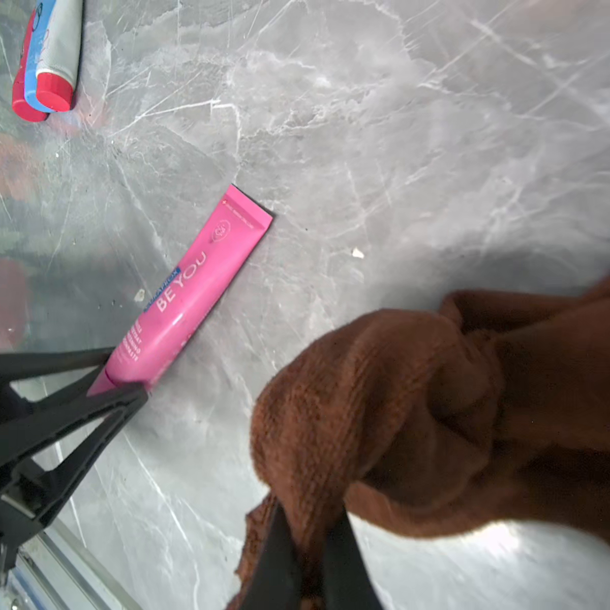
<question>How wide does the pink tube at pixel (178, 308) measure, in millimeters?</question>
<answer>32 mm.</answer>
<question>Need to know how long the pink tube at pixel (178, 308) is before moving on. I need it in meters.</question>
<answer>0.13 m.</answer>
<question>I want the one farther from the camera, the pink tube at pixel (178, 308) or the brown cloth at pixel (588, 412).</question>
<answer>The pink tube.</answer>
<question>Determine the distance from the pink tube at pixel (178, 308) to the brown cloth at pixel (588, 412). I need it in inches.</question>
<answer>7 in.</answer>
